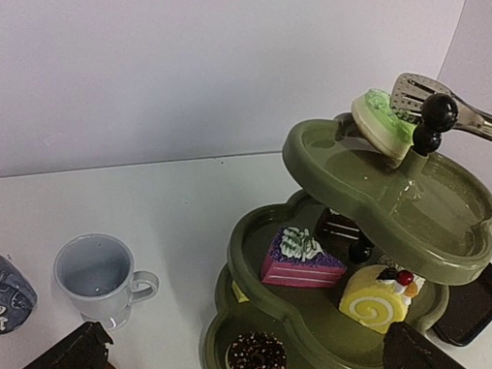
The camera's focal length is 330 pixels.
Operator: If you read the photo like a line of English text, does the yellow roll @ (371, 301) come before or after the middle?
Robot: after
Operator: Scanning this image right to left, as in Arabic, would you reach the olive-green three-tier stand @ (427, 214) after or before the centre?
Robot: before
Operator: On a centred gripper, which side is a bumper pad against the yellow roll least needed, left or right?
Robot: left
